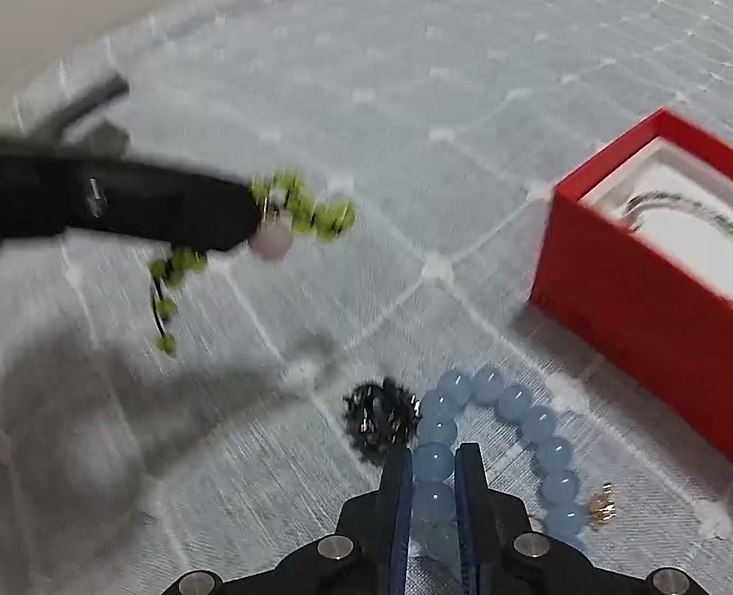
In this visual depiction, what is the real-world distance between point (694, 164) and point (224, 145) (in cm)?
25.8

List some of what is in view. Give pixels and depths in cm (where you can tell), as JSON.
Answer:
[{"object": "black spiky ornament", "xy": [379, 417], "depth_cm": 13.5}, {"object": "strand", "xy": [302, 210]}, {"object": "red box", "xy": [707, 361], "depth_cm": 10.8}, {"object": "blue bead bracelet", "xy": [522, 420]}]

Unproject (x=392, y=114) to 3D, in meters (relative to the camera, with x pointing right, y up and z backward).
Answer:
(0.013, 0.115, -0.268)

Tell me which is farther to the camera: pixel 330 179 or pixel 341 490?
pixel 330 179

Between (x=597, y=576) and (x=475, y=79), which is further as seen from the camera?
(x=475, y=79)

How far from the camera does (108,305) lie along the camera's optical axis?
0.195 metres

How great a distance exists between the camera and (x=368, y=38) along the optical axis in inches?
14.72

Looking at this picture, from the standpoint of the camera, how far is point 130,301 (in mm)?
194

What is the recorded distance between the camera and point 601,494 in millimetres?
120

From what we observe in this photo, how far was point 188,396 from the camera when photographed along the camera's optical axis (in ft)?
0.521

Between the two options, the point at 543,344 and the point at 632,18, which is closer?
the point at 543,344

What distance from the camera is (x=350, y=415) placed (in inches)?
5.78

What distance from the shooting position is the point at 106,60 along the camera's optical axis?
46.4 centimetres

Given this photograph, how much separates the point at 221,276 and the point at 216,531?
0.108 m

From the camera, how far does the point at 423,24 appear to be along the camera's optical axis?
1.287 feet

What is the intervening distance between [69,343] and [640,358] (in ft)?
0.796

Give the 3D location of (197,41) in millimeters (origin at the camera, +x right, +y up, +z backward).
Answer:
(-211, 307, -456)

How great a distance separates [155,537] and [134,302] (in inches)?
4.29
